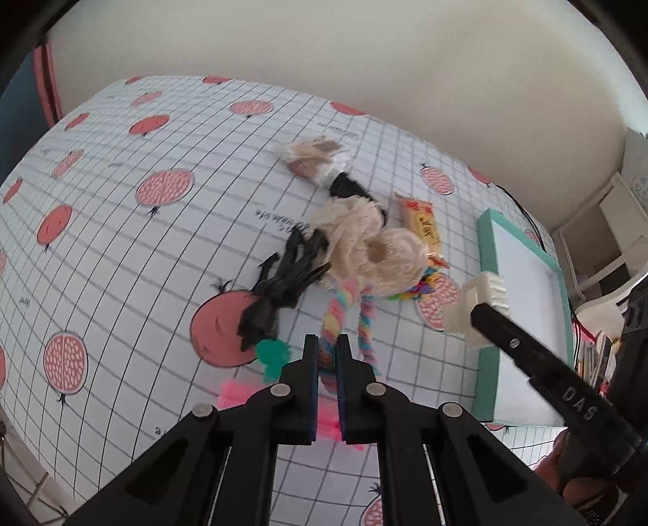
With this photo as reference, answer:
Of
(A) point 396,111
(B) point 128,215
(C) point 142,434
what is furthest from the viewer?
(A) point 396,111

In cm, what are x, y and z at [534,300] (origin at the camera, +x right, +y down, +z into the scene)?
(33.3, 3.4, 28.5)

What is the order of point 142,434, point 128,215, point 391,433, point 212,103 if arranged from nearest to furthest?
point 391,433 < point 142,434 < point 128,215 < point 212,103

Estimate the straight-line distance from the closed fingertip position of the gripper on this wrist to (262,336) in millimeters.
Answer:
54

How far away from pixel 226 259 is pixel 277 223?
0.201 ft

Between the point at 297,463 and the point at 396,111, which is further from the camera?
the point at 396,111

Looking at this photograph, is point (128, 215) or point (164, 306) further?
point (128, 215)

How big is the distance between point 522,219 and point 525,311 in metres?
0.251

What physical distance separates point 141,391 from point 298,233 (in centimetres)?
18.4

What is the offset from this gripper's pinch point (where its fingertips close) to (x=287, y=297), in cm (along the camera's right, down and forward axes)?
(-2.5, -2.2, 4.5)

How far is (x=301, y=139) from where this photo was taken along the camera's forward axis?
1.007 ft

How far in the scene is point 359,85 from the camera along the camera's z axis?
40.0 centimetres

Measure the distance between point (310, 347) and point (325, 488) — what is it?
0.134m

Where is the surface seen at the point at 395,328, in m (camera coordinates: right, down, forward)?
(0.065, 0.045, 0.215)

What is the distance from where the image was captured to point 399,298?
8.80 inches

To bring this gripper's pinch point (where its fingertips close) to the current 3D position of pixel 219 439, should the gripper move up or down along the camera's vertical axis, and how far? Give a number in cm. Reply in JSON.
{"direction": "down", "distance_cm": 1.7}

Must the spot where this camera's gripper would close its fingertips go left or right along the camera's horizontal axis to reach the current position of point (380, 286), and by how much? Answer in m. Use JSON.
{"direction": "right", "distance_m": 0.045}

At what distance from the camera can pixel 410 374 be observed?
198 millimetres

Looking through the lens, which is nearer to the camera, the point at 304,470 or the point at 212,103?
the point at 304,470

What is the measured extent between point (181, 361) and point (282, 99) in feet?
1.421

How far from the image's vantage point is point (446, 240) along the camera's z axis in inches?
11.19

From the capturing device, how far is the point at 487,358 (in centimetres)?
20.8

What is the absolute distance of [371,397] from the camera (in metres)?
0.075

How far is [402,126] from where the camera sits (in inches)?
17.82

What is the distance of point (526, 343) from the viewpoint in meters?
0.101

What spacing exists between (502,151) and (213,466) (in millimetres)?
656

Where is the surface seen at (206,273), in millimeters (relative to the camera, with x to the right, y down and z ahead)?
(-99, -5, 196)
